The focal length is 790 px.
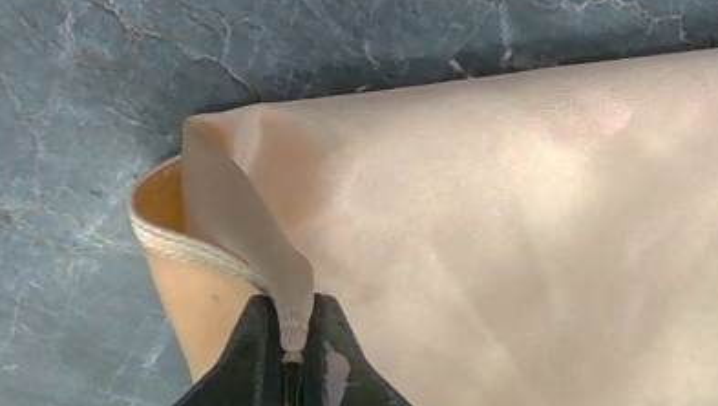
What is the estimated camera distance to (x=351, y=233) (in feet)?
0.651

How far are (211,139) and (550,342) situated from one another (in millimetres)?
113

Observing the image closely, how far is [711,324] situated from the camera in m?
0.229

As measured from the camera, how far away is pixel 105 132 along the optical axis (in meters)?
0.173

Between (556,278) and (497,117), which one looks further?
(556,278)

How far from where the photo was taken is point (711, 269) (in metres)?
0.220

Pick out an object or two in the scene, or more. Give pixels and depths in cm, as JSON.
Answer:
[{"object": "napkin", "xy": [578, 253], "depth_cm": 21.2}]

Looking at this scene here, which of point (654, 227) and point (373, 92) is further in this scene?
point (654, 227)

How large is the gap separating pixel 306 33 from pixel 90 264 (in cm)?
7.6

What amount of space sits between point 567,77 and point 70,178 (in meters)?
0.117

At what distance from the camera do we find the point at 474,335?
0.220m

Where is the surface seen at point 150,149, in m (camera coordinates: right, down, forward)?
(-0.048, -0.012, 0.177)

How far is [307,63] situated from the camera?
17.5 centimetres

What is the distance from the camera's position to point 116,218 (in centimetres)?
18.4

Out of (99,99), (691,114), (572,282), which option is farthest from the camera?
(572,282)

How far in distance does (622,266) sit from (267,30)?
4.50 inches

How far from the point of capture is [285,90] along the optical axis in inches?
6.98

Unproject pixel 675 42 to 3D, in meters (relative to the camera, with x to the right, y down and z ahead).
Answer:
(0.073, -0.037, 0.190)
